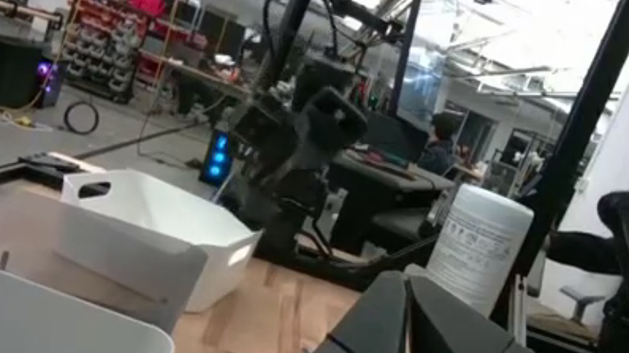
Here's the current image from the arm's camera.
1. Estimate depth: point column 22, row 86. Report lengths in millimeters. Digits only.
3877
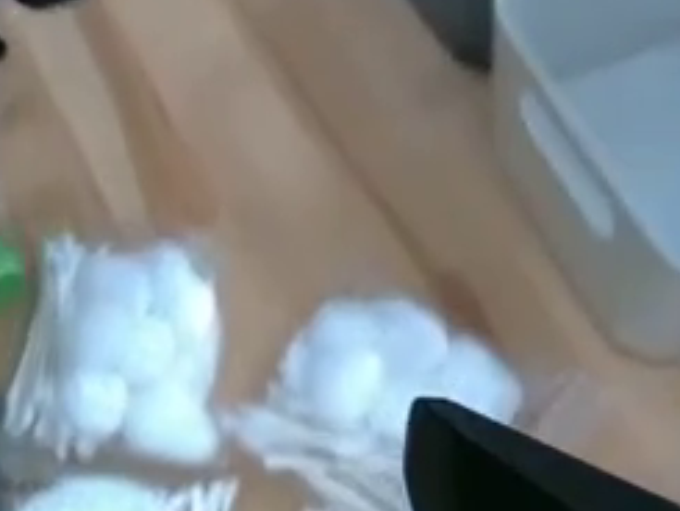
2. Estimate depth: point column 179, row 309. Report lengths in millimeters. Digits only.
337
